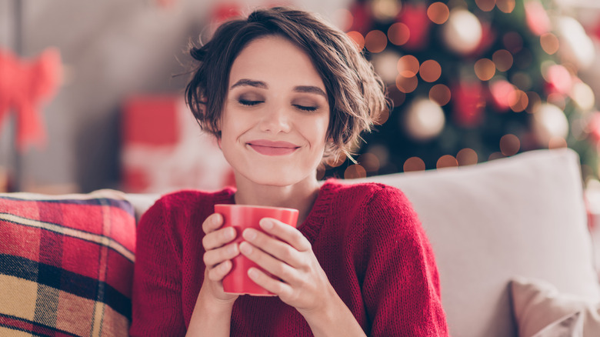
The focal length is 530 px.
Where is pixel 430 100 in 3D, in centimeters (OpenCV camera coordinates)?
(72, -38, 290)

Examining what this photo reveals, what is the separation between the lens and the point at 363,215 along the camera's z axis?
0.88 metres

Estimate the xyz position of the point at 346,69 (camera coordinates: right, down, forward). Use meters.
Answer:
(0.08, -0.17, 0.89)

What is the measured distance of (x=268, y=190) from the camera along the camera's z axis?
0.93 metres

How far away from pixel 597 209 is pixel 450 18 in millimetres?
1771

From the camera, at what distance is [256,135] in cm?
82

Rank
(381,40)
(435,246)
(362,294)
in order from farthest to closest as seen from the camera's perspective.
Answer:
(381,40), (435,246), (362,294)

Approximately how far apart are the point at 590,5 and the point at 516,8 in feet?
5.10

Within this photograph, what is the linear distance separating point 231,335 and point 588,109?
3.05 metres

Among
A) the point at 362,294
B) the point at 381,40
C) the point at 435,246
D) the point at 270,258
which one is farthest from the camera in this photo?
the point at 381,40

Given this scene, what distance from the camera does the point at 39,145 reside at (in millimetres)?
3160

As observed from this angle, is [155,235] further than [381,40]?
No

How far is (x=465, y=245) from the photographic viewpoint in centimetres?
118

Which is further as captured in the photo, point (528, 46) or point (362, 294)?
point (528, 46)

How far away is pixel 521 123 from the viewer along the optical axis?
10.0 feet

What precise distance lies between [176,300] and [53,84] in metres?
2.59

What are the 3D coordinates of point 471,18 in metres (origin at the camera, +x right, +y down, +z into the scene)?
(0.92, -0.80, 2.81)

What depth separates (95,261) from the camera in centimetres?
91

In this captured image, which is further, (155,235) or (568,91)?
(568,91)

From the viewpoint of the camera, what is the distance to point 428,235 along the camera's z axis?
1.17m

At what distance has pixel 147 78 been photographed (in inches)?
140

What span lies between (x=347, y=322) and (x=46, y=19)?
3090mm

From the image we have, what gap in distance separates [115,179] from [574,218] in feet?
9.52
